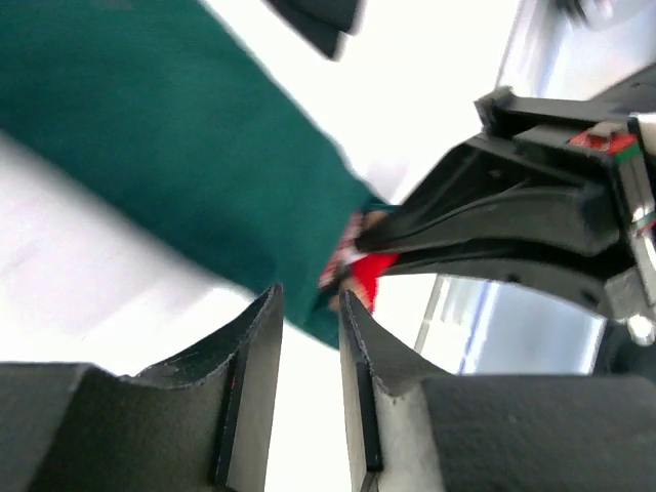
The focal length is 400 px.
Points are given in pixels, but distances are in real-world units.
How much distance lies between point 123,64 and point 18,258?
71 mm

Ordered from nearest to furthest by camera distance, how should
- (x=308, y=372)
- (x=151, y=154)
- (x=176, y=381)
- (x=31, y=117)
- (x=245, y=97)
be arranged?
1. (x=176, y=381)
2. (x=31, y=117)
3. (x=151, y=154)
4. (x=245, y=97)
5. (x=308, y=372)

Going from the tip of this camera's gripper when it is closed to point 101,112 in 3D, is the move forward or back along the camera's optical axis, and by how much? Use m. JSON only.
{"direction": "back", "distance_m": 0.020}

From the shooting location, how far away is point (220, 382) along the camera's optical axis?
66 mm

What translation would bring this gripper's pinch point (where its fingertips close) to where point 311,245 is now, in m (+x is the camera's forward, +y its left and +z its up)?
(0.045, 0.002, 0.019)

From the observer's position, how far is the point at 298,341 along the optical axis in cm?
21.5

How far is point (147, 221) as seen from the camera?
0.15 metres

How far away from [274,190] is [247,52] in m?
0.06

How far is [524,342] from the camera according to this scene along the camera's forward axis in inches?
17.23

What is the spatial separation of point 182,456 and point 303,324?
148 mm

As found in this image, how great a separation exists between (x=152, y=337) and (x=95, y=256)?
0.04 meters

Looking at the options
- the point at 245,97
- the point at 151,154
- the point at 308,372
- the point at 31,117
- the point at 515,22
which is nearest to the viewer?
the point at 31,117

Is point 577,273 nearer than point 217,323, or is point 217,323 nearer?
point 577,273

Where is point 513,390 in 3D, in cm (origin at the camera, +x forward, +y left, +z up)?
(3.3, -1.5, -1.2)

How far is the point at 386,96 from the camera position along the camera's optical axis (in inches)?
9.06

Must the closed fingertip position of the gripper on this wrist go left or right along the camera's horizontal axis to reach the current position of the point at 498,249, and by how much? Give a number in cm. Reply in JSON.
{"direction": "right", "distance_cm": 7.8}

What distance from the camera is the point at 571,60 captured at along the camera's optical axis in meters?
0.40

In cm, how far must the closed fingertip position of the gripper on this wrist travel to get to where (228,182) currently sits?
5.7

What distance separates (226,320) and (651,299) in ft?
0.54

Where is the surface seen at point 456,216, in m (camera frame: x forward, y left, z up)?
(0.168, -0.055, 0.013)

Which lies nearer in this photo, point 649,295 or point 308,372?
point 649,295

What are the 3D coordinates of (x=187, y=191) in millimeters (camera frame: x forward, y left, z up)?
(151, 53, 22)

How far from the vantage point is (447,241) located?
178 mm

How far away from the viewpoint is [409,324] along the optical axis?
0.28 m

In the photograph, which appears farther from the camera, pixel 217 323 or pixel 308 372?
pixel 308 372

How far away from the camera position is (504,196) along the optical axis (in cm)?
14.6

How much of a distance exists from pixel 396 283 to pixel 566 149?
5.92 inches
